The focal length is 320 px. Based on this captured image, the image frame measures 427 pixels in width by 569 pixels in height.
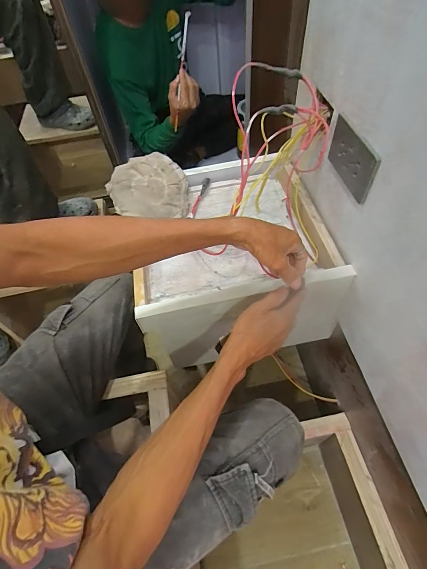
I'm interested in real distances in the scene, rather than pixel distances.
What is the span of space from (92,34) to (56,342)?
108.4cm

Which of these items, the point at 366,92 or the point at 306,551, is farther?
the point at 306,551

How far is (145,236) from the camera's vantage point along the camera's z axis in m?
0.366

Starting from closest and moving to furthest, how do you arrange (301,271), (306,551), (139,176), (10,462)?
(10,462) < (301,271) < (139,176) < (306,551)

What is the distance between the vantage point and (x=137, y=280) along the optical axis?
0.537 meters

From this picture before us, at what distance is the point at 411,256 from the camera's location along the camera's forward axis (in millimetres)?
372

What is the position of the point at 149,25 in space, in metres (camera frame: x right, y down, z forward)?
(-0.224, -0.904, 1.103)

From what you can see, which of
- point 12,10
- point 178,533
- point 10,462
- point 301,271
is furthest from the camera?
point 12,10

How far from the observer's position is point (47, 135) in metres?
1.245

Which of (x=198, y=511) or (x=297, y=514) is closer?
(x=198, y=511)

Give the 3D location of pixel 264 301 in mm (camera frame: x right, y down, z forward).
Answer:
(76, 24, 466)

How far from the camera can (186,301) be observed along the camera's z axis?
511 mm

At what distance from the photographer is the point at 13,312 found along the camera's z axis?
932mm

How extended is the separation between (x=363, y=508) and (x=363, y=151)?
0.667 metres

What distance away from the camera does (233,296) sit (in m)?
0.508

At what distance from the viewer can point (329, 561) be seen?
0.724m

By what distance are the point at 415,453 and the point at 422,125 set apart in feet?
1.374

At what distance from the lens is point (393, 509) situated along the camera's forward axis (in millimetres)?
556

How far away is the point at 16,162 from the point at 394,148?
0.759 m

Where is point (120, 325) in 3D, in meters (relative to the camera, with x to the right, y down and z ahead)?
(-0.177, 0.078, 0.603)

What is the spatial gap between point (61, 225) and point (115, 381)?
1.143ft

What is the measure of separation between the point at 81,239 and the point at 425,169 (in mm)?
373

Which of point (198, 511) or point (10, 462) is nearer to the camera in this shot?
point (10, 462)
